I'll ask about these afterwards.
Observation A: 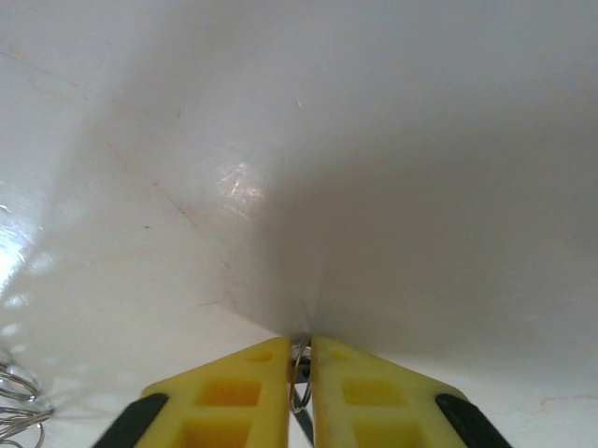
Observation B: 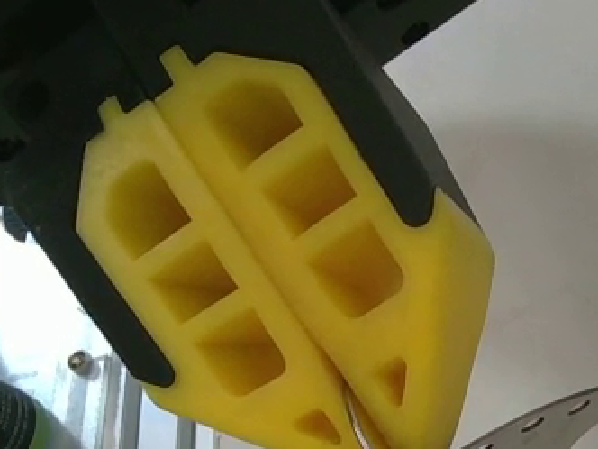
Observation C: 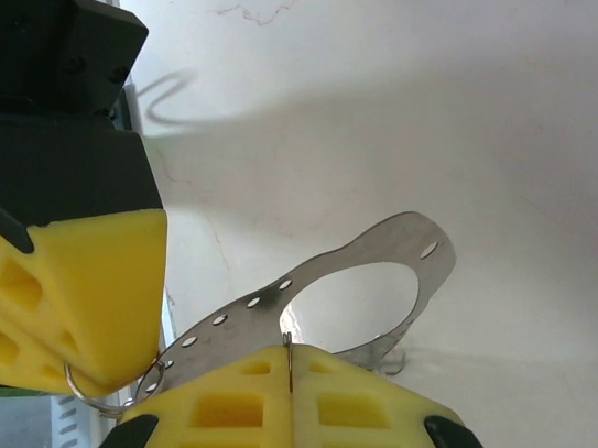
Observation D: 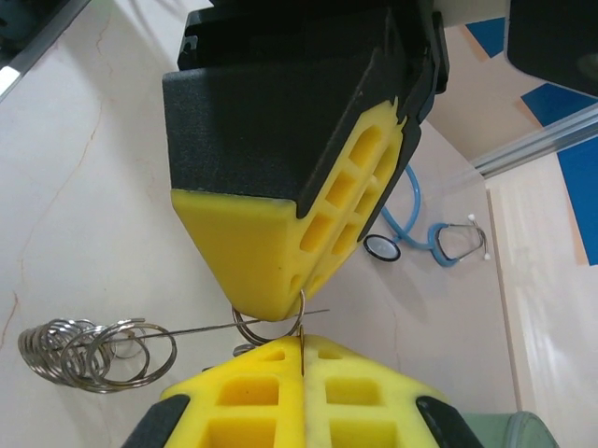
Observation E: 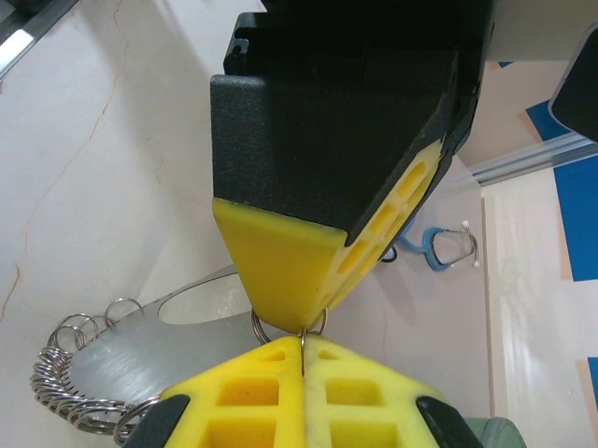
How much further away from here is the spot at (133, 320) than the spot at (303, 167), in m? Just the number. 0.159
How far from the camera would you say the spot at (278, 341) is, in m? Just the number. 0.086
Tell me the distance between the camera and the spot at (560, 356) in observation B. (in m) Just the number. 0.273
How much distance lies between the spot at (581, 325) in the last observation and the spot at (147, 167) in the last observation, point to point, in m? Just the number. 0.661
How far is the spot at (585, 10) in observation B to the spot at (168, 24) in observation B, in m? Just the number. 0.337
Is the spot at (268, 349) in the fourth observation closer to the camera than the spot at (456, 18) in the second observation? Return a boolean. true
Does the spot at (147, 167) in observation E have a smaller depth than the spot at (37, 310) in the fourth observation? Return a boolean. false
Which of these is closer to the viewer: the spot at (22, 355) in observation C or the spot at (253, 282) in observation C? spot at (22, 355) in observation C
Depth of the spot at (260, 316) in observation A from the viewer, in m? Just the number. 0.096
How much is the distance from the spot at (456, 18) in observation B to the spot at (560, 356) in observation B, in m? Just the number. 0.214
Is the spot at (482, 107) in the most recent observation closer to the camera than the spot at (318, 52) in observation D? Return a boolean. false
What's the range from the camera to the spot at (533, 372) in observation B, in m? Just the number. 0.273
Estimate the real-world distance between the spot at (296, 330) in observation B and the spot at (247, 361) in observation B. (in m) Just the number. 0.012
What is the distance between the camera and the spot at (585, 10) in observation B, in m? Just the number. 0.371
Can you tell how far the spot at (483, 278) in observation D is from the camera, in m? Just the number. 0.611
